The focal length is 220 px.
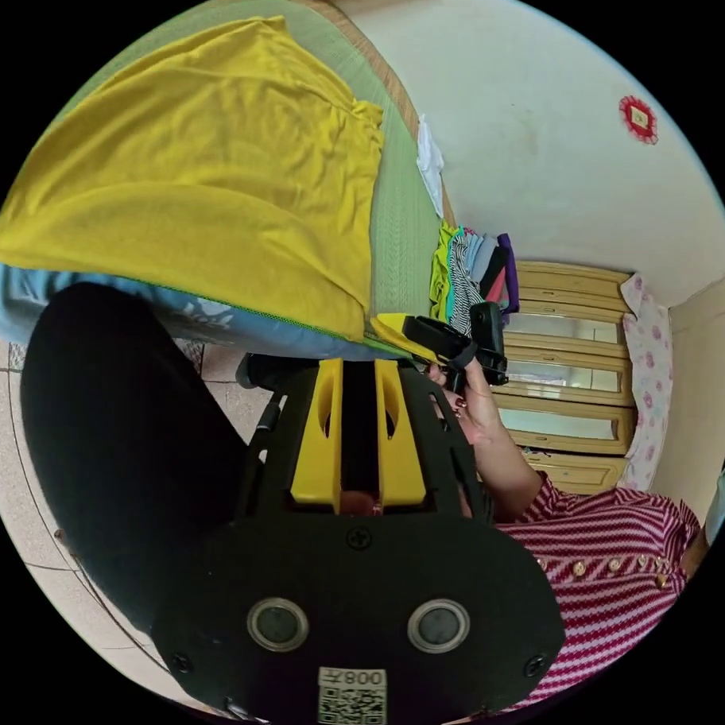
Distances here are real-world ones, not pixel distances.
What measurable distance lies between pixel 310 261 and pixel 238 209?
10.3 cm

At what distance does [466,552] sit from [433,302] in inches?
34.91

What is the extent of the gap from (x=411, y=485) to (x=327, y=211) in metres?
0.33

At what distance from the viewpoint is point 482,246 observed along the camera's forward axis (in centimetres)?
139.7

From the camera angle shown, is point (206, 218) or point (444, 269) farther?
point (444, 269)

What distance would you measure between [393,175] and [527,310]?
75.94 inches

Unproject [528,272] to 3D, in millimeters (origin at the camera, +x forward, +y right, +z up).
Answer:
(1749, 1636, 903)

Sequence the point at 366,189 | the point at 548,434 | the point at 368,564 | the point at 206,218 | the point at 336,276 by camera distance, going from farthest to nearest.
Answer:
the point at 548,434, the point at 366,189, the point at 336,276, the point at 206,218, the point at 368,564

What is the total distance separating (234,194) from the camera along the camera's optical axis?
0.15 metres

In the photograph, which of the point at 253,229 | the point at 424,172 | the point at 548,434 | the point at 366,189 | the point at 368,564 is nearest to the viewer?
the point at 368,564

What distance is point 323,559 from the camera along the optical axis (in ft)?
0.13

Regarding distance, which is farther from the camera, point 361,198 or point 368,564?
point 361,198

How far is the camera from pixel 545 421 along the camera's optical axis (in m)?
1.58

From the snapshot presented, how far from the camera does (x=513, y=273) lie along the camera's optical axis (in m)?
1.45

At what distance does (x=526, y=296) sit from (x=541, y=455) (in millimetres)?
1467

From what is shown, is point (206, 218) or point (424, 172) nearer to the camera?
point (206, 218)

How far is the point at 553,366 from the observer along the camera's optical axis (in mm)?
1617

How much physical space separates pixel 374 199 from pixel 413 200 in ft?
1.19

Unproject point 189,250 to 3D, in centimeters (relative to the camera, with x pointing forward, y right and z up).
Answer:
(12.6, -13.0, 8.6)

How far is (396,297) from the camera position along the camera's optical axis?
49.6cm

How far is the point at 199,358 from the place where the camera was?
65.6 cm

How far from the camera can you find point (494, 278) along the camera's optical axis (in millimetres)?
1451

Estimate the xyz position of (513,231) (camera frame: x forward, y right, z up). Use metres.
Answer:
(1.461, 1.293, 1.126)
